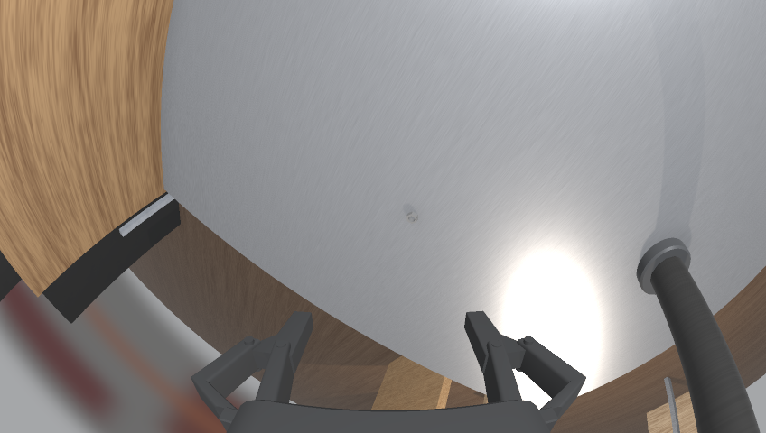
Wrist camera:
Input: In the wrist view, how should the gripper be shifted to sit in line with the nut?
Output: right 2.9 centimetres, then up 0.6 centimetres
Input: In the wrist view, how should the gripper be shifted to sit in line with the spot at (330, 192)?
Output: left 8.0 centimetres, then up 2.9 centimetres
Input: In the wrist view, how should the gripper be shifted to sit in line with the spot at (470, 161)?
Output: right 8.9 centimetres, then up 7.4 centimetres
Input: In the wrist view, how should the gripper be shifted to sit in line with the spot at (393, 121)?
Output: right 0.5 centimetres, then up 11.7 centimetres
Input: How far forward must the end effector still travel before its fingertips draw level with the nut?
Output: 22.5 centimetres
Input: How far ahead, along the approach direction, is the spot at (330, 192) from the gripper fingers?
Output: 26.1 centimetres
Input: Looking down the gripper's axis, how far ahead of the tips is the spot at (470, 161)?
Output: 18.6 centimetres
